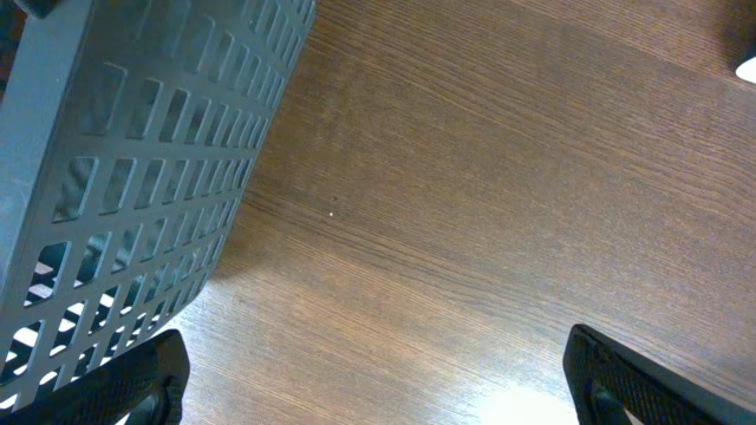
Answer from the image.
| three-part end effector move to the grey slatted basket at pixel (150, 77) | 9.3 cm left, then 5.4 cm up, then 9.3 cm forward. |
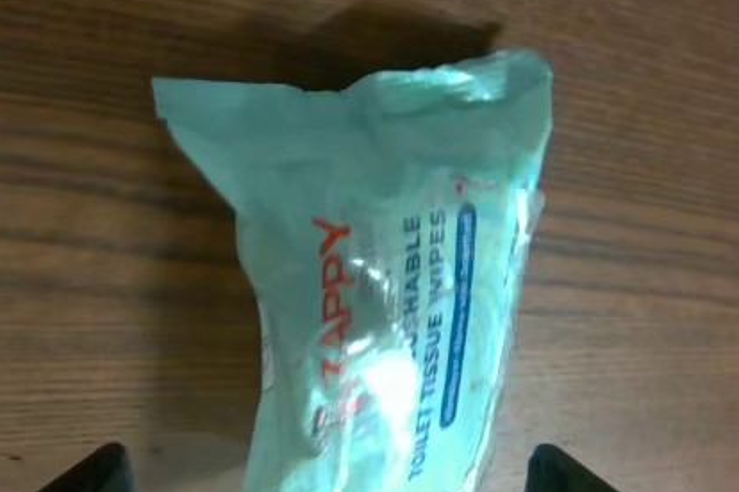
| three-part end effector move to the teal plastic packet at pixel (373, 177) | 0.9 cm right, then 4.3 cm up, then 2.5 cm forward. |
